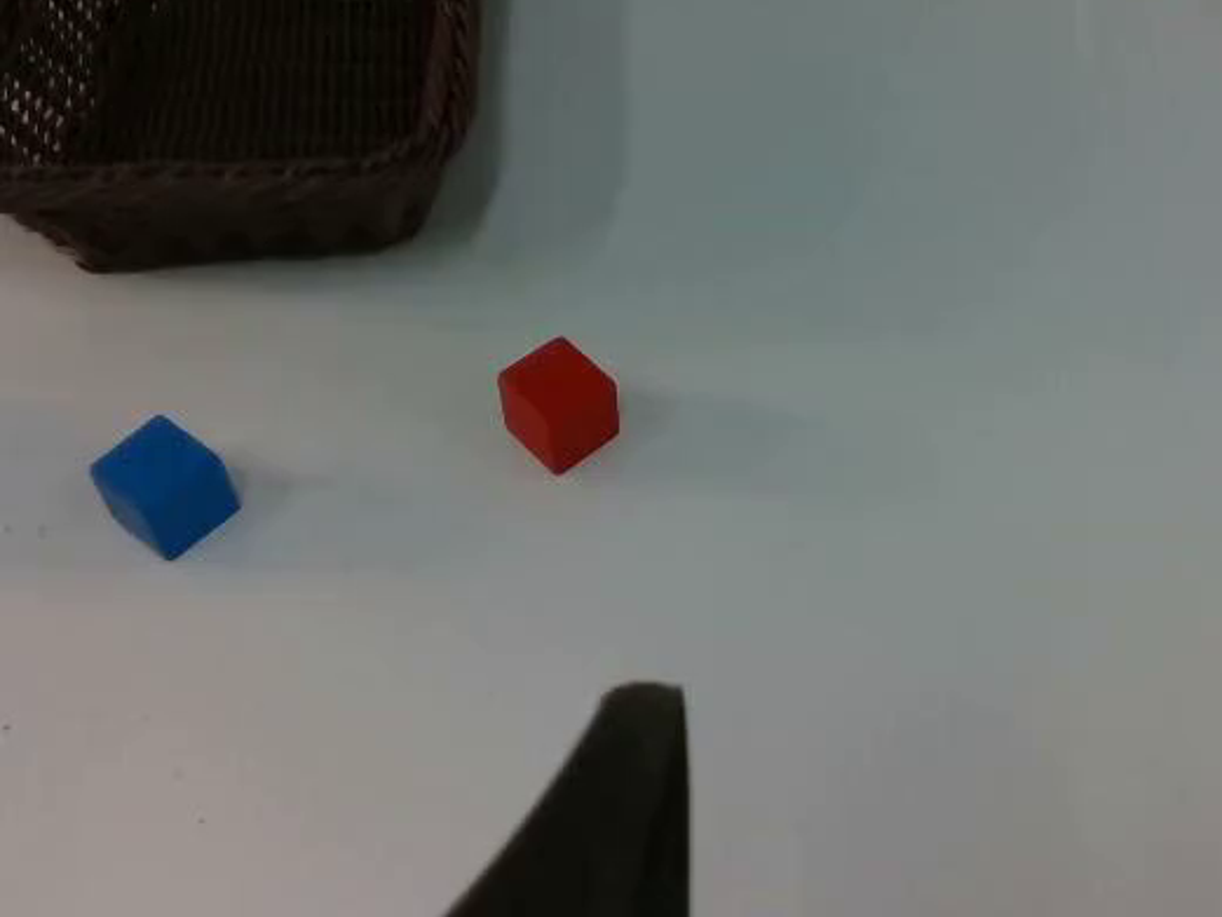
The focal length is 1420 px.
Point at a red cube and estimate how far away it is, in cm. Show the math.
Pixel: (559, 406)
Endpoints: (528, 355), (594, 454)
Size in pixels = sqrt((594 - 528)**2 + (454 - 355)**2) = 119 px
True size ~ 4.2 cm
Distance from the camera = focal length * true size / size in pixels = 1420 * 4.2 / 119 = 50.1 cm
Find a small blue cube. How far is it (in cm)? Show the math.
Pixel: (165, 488)
Endpoints: (127, 437), (206, 536)
Size in pixels = sqrt((206 - 127)**2 + (536 - 437)**2) = 127 px
True size ~ 4.1 cm
Distance from the camera = focal length * true size / size in pixels = 1420 * 4.1 / 127 = 45.8 cm
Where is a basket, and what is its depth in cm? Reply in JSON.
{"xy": [238, 191], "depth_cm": 50.0}
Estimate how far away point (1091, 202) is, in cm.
58.0
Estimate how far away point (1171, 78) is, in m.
0.63
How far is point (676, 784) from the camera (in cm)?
9.9
